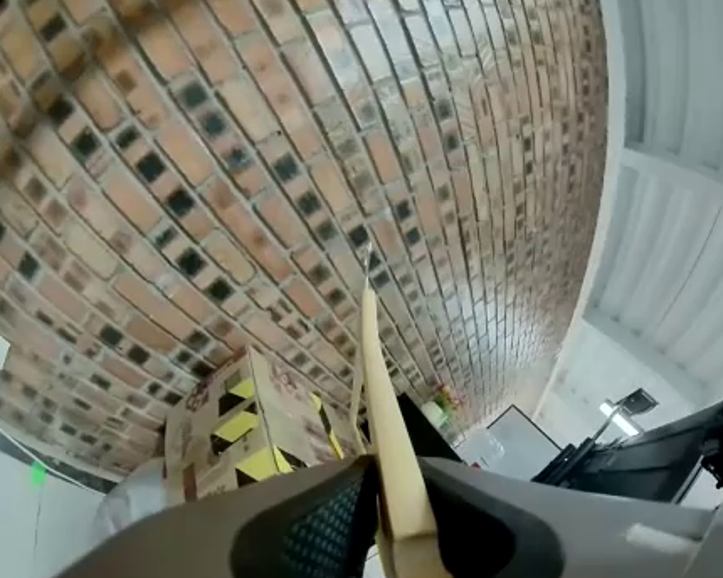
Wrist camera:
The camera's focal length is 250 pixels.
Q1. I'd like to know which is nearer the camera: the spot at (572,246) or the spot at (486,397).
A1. the spot at (572,246)

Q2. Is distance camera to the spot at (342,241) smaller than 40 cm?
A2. nope

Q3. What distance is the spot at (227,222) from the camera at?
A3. around 44.6 cm

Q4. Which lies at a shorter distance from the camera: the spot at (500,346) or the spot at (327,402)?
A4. the spot at (327,402)

